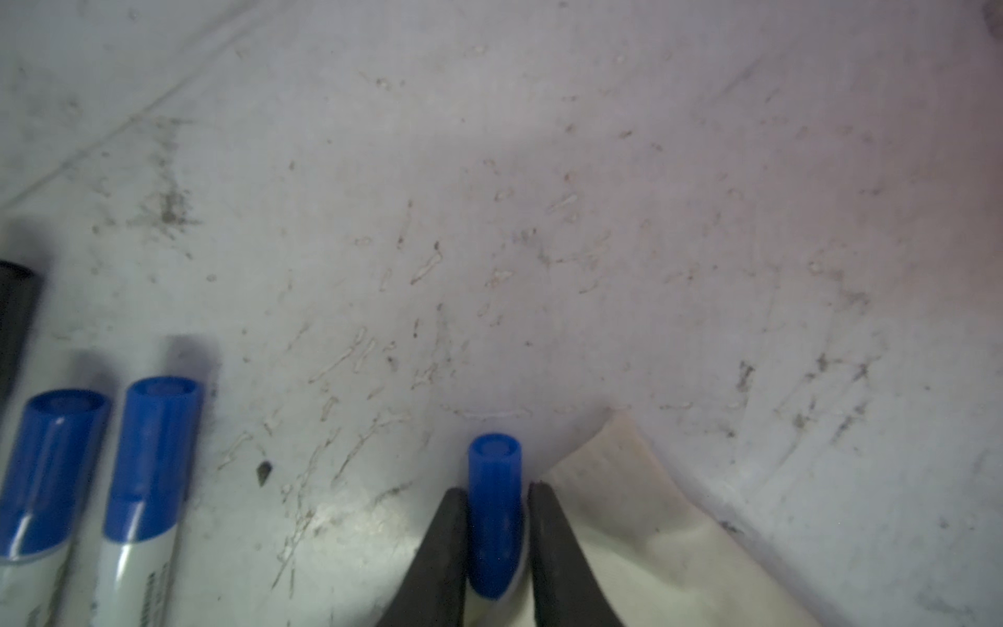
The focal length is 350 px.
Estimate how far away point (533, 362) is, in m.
0.094
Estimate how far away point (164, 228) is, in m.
0.086
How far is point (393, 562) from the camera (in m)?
0.099
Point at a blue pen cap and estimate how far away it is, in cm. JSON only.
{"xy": [496, 451], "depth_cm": 8.7}
